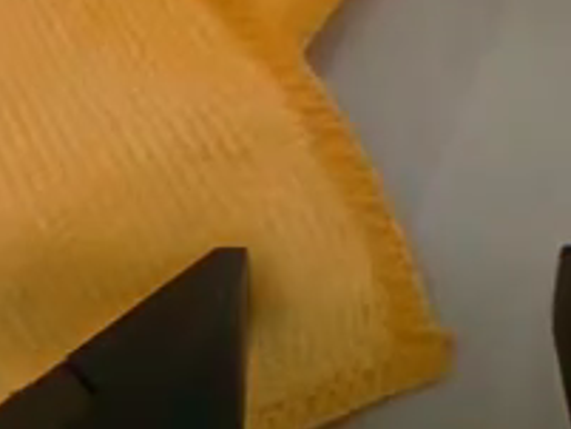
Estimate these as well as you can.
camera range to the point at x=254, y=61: 0.125 m.
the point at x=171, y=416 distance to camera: 0.071 m.
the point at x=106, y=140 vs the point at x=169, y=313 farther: The point at x=106, y=140.
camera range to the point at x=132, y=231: 0.123 m.
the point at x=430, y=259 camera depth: 0.122 m.
